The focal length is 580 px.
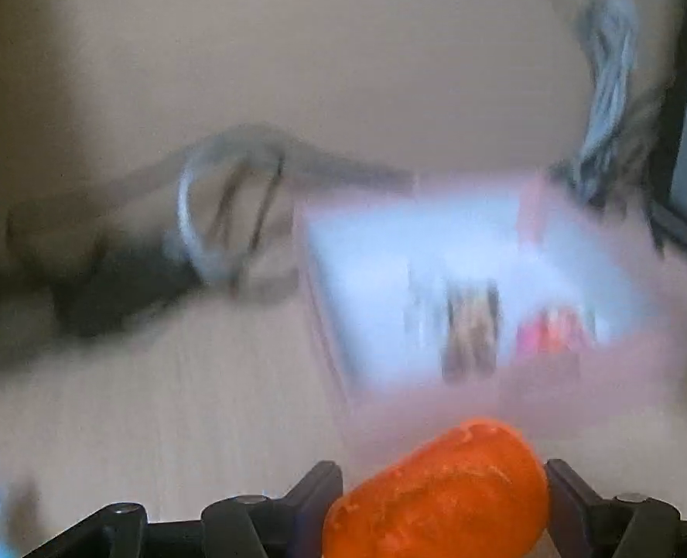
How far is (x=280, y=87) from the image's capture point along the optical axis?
0.43m

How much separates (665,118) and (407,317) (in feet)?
0.96

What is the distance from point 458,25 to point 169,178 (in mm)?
262

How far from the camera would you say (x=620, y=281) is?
13.54 inches

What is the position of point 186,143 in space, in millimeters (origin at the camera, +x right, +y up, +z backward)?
(-125, 106, -437)

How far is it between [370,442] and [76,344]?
0.26 meters

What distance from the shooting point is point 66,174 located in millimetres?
421

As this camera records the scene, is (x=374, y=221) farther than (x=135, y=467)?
Yes

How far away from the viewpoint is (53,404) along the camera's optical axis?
0.35 m

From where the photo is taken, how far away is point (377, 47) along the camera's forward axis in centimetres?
43.3

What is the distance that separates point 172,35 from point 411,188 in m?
0.22

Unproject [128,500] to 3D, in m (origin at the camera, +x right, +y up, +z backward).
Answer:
(-0.123, -0.117, -0.288)

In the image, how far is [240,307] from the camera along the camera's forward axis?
42.7 cm

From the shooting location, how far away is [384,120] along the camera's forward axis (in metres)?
0.47

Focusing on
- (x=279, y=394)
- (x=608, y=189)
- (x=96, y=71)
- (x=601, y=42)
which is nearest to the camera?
(x=279, y=394)

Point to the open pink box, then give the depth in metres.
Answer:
(664, 331), 0.267 metres

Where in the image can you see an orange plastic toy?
(436, 542)

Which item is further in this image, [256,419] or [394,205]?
[394,205]

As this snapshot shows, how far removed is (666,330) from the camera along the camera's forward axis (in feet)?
0.87
